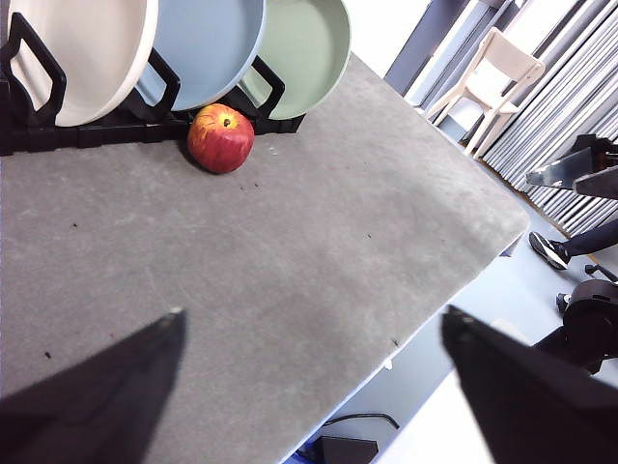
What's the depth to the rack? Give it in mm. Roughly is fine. 397 millimetres
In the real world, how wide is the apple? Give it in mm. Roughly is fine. 68 millimetres
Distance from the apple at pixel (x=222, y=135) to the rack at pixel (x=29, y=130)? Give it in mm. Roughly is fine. 176 millimetres
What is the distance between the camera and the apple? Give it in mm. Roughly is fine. 475 millimetres
